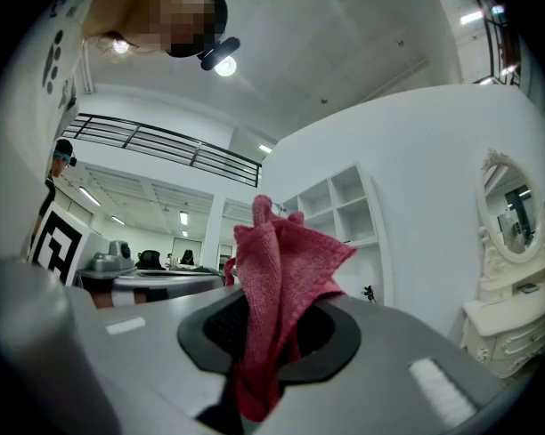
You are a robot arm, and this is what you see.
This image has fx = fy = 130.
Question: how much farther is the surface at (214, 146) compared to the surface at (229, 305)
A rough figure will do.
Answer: 9 feet

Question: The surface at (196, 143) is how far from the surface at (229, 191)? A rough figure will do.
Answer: 5 feet

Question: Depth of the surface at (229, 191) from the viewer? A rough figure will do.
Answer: 9 feet

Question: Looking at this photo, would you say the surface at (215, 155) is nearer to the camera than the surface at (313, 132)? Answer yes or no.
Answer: No

